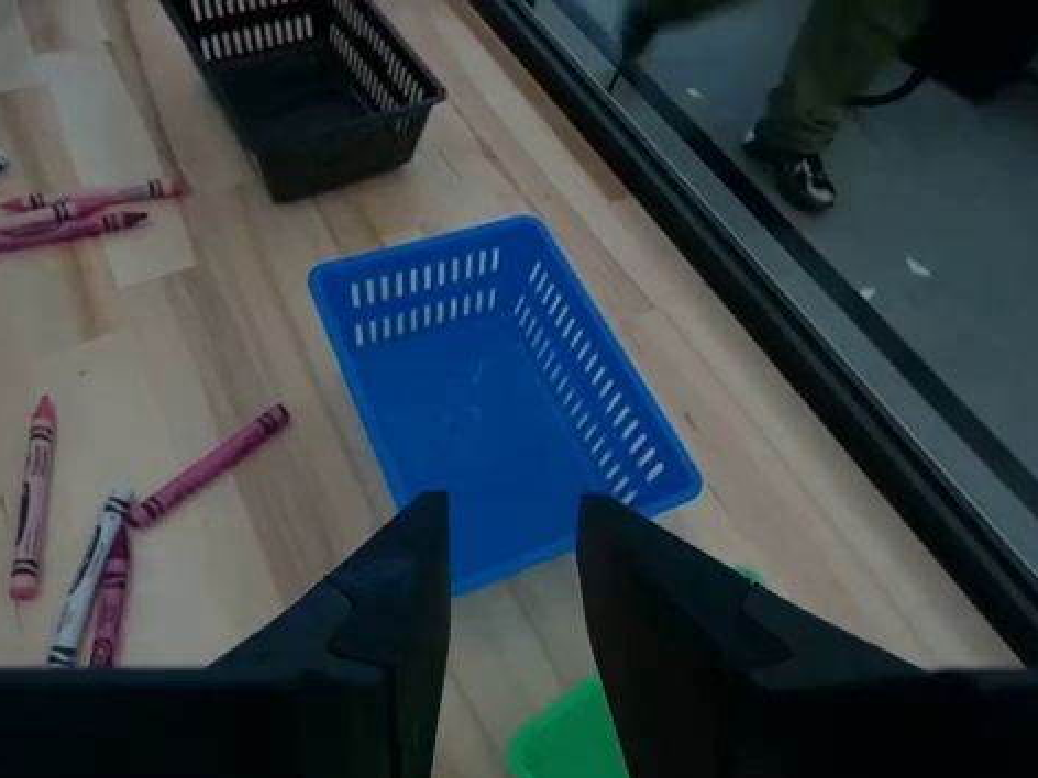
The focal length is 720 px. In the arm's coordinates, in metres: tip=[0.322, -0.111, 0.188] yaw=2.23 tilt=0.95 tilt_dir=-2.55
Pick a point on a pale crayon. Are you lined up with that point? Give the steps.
Pale crayon: pixel (42, 420)
Spot straight below the gripper: (435, 734)
Gap right in the picture ≈ -0.177 m
Gap up in the picture ≈ 0.122 m
Picture right, in the arm's axes = (cos(yaw), sin(yaw)) = (cos(2.23), sin(2.23)) = (-0.612, 0.790)
Picture up, in the arm's axes = (-sin(yaw), cos(yaw)) = (-0.790, -0.612)
Move = gap right × picture right + gap up × picture up = -0.177 × (-0.612, 0.790) + 0.122 × (-0.790, -0.612) = (0.012, -0.214) m
Goal = tip + move = (0.322, -0.111) + (0.012, -0.214) = (0.334, -0.325) m
Length of the move = √(0.012² + (-0.214)²) = 0.214 m
Lined up (within 0.02 m)? 0.214 ≥ 0.02, so no
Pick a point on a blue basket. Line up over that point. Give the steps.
Blue basket: pixel (502, 398)
Spot straight below the gripper: (435, 734)
Gap right in the picture ≈ 0.030 m
Gap up in the picture ≈ 0.149 m
Picture right, in the arm's axes = (cos(yaw), sin(yaw)) = (cos(2.23), sin(2.23)) = (-0.612, 0.790)
Picture up, in the arm's axes = (-sin(yaw), cos(yaw)) = (-0.790, -0.612)
Move = gap right × picture right + gap up × picture up = 0.030 × (-0.612, 0.790) + 0.149 × (-0.790, -0.612) = (-0.136, -0.067) m
Goal = tip + move = (0.322, -0.111) + (-0.136, -0.067) = (0.186, -0.178) m
Length of the move = √((-0.136)² + (-0.067)²) = 0.152 m
Lined up before moving (within 0.02 m)? 0.152 ≥ 0.02, so no
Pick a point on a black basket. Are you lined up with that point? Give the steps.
Black basket: pixel (326, 89)
Spot straight below the gripper: (435, 734)
Gap right in the picture ≈ -0.077 m
Gap up in the picture ≈ 0.373 m
Picture right, in the arm's axes = (cos(yaw), sin(yaw)) = (cos(2.23), sin(2.23)) = (-0.612, 0.790)
Picture up, in the arm's axes = (-sin(yaw), cos(yaw)) = (-0.790, -0.612)
Move = gap right × picture right + gap up × picture up = -0.077 × (-0.612, 0.790) + 0.373 × (-0.790, -0.612) = (-0.248, -0.289) m
Goal = tip + move = (0.322, -0.111) + (-0.248, -0.289) = (0.074, -0.400) m
Length of the move = √((-0.248)² + (-0.289)²) = 0.381 m
Lined up (within 0.02 m)? 0.381 ≥ 0.02, so no
